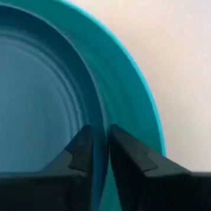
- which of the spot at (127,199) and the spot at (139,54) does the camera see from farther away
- Looks like the spot at (139,54).
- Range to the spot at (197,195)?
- 1.5 inches from the camera.
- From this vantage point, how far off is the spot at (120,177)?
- Roughly 3.3 inches.
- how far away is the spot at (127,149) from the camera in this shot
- Close to 3.0 inches.
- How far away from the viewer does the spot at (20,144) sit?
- I'd estimate 5.2 inches.
